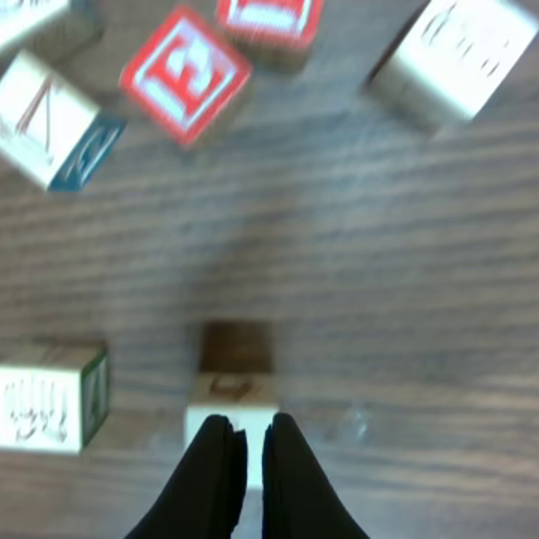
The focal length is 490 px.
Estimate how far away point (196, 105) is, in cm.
14.4
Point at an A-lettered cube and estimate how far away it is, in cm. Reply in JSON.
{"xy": [186, 75], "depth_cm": 14.3}
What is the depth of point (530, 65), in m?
0.165
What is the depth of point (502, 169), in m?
0.170
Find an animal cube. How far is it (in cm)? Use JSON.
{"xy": [50, 382], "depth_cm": 16.1}
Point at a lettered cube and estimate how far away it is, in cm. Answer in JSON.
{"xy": [466, 42], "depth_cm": 13.6}
